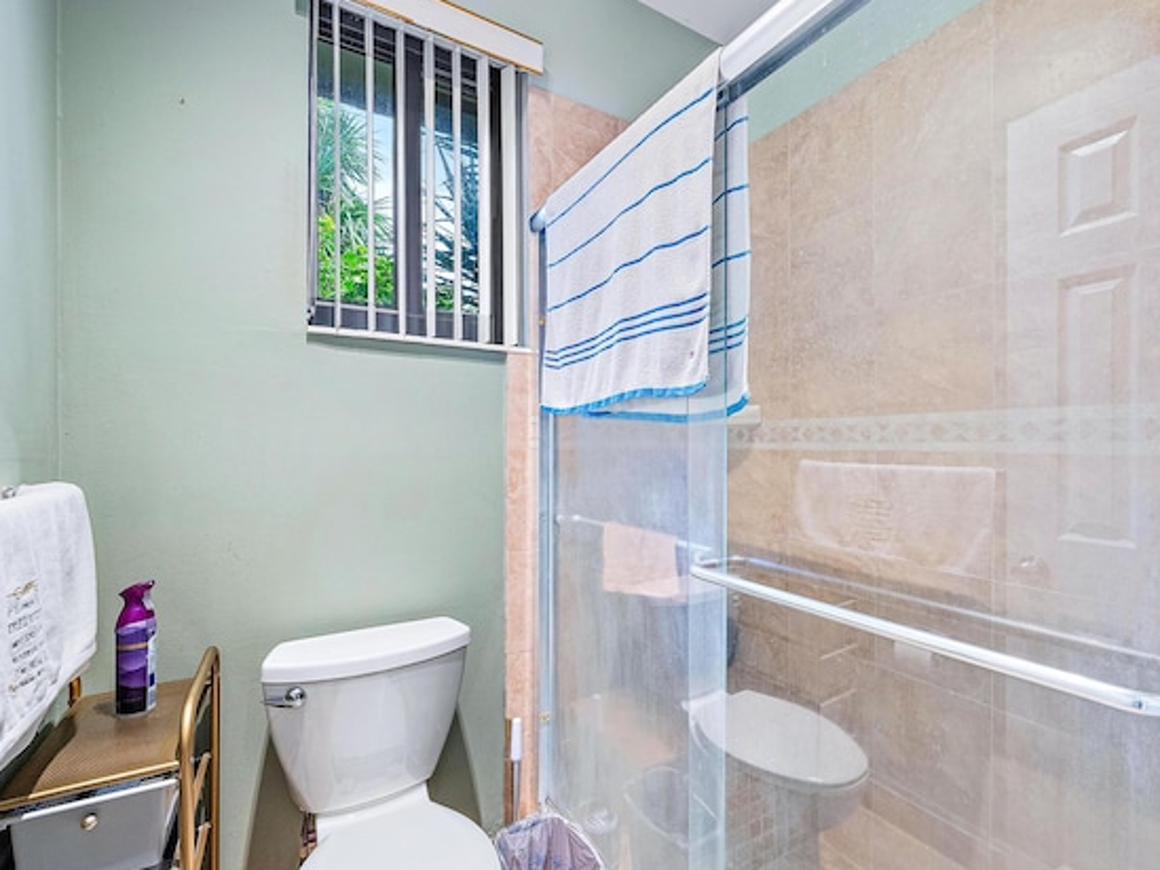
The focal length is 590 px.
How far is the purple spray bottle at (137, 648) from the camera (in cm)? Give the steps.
Endpoints: (137, 583), (135, 715)
Physical span ≈ 23.2 cm
Apparent span = √((137 − 135)² + (715 − 583)²) = 132 px
Distance = focal length × physical span ÷ apparent span = 590 × 23.2 ÷ 132 = 103.7 cm
